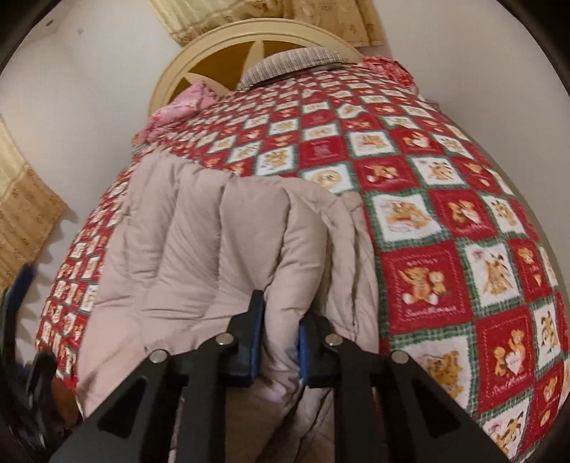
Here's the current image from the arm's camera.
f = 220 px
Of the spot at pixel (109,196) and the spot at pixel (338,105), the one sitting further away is the spot at pixel (109,196).
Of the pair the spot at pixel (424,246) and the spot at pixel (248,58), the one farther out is the spot at pixel (248,58).
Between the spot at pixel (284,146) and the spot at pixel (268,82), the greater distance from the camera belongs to the spot at pixel (268,82).
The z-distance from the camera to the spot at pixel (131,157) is 189.2 centimetres.
